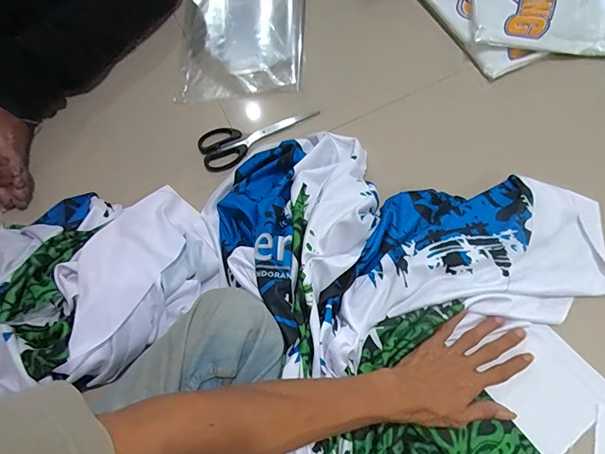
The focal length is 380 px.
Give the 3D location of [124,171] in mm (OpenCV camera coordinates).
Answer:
(-442, -137, 952)

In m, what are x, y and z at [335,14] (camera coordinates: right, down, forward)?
(0.068, -0.441, 0.792)

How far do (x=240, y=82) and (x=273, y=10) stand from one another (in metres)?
0.19

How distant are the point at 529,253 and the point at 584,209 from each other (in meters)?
0.11

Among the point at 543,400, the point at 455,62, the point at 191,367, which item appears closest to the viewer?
the point at 191,367

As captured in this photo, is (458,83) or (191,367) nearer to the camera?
(191,367)

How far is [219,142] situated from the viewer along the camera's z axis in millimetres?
642

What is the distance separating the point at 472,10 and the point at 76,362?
845 mm

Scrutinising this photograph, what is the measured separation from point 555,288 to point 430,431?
239mm

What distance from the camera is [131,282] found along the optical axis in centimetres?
48.9

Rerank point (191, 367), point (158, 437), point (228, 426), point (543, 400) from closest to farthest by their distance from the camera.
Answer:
point (158, 437), point (228, 426), point (191, 367), point (543, 400)

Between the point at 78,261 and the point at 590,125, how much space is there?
31.84 inches

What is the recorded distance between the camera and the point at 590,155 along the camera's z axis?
2.053 ft

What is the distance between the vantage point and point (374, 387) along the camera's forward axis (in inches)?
14.85

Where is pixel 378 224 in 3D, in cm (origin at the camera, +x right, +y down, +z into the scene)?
(10.1, -0.3, 50.5)

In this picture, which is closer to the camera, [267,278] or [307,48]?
[267,278]

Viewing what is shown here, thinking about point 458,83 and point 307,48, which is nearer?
point 458,83

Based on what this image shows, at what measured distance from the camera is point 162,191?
593 millimetres

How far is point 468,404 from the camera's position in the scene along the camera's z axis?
0.42 m

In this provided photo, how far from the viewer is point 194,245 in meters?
0.54

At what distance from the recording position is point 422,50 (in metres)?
0.71

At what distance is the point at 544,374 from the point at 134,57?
0.93 m

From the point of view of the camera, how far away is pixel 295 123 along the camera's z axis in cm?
65.8
